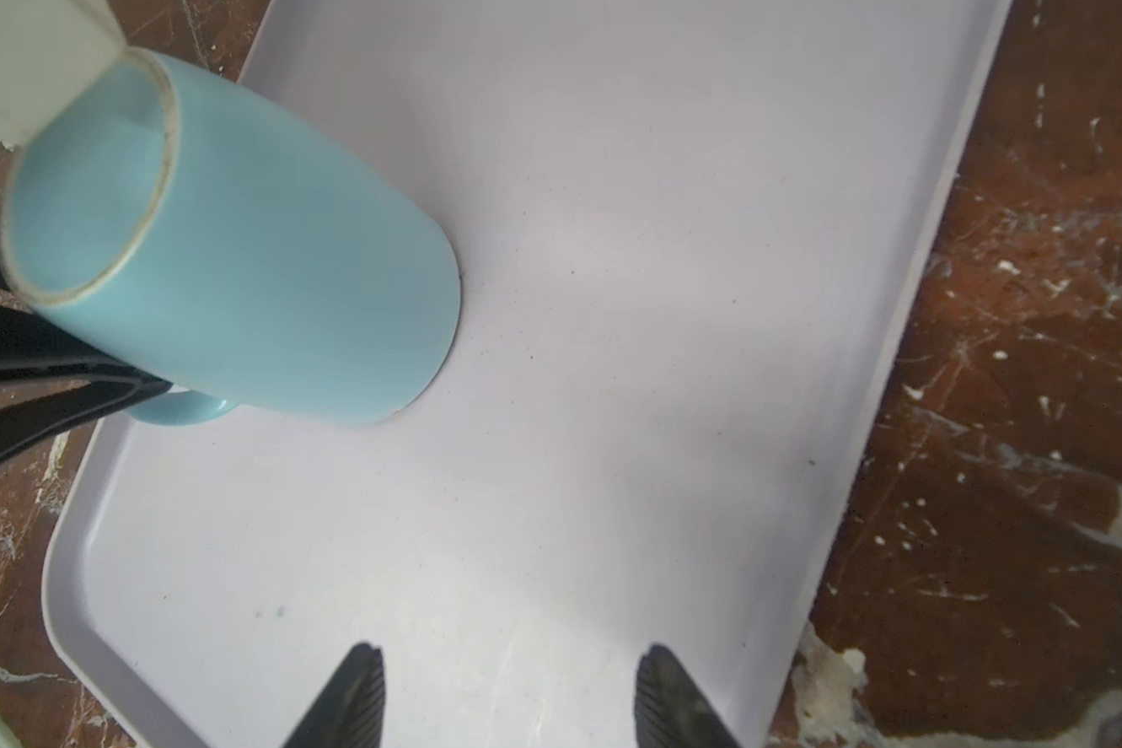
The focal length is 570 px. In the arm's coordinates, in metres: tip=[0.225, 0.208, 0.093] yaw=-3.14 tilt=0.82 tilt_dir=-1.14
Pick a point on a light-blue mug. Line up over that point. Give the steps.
Light-blue mug: pixel (205, 241)
Where the gripper would land: (607, 599)
Error right in the image ~ -0.065 m
Error up in the image ~ 0.078 m
Image right, in the arm's axes = (cos(yaw), sin(yaw)) = (cos(-3.14), sin(-3.14)) = (-1.000, -0.002)
Image up, in the arm's axes = (-sin(yaw), cos(yaw)) = (0.002, -1.000)
Move = error right * image right + error up * image up = -0.065 * (-1.000, -0.002) + 0.078 * (0.002, -1.000) = (0.065, -0.078) m
Goal = tip + move = (0.225, 0.208) + (0.065, -0.078) = (0.290, 0.130) m
Distance to move = sqrt(0.065**2 + (-0.078)**2) = 0.102 m
Already lined up (within 0.02 m)? 0.102 >= 0.02, so no
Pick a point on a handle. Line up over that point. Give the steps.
Handle: pixel (171, 406)
Where the gripper would land: (607, 599)
Error right in the image ~ -0.147 m
Error up in the image ~ 0.057 m
Image right, in the arm's axes = (cos(yaw), sin(yaw)) = (cos(-3.14), sin(-3.14)) = (-1.000, -0.002)
Image up, in the arm's axes = (-sin(yaw), cos(yaw)) = (0.002, -1.000)
Move = error right * image right + error up * image up = -0.147 * (-1.000, -0.002) + 0.057 * (0.002, -1.000) = (0.147, -0.057) m
Goal = tip + move = (0.225, 0.208) + (0.147, -0.057) = (0.372, 0.151) m
Distance to move = sqrt(0.147**2 + (-0.057)**2) = 0.158 m
Already lined up (within 0.02 m)? 0.158 >= 0.02, so no
